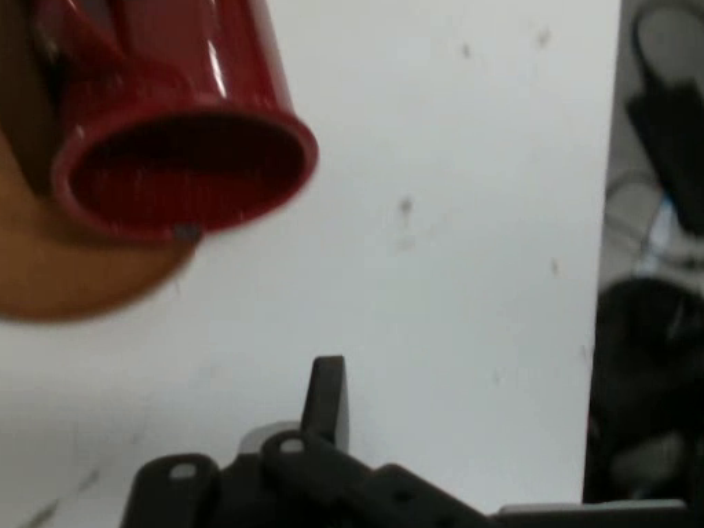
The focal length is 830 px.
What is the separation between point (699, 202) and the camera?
1270mm

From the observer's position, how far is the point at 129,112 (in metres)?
0.290

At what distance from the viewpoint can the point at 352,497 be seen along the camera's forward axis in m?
0.117

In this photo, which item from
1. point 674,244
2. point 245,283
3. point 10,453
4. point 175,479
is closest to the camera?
point 175,479

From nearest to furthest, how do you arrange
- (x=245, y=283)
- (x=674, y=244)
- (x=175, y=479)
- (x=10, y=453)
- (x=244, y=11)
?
(x=175, y=479)
(x=244, y=11)
(x=10, y=453)
(x=245, y=283)
(x=674, y=244)

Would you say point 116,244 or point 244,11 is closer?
point 244,11

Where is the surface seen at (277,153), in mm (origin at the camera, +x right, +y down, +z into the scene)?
(-32, -47, 357)

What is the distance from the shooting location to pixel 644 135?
51.23 inches

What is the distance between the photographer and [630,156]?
1.298 m

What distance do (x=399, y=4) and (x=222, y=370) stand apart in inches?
9.01

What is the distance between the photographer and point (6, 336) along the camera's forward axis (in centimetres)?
38.1

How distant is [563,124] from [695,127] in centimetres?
96.4

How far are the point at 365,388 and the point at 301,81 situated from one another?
168mm

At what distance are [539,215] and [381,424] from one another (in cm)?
14.3

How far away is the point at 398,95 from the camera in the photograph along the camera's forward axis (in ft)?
1.484

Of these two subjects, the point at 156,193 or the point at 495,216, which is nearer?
the point at 156,193

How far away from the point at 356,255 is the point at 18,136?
164mm

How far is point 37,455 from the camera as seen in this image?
36.5cm

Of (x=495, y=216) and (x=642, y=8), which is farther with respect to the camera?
(x=642, y=8)

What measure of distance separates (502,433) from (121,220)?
202 millimetres

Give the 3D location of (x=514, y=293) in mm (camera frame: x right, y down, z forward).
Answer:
(84, 15, 425)

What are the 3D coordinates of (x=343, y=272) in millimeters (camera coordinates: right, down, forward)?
(-4, 4, 414)

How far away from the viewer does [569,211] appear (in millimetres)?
445
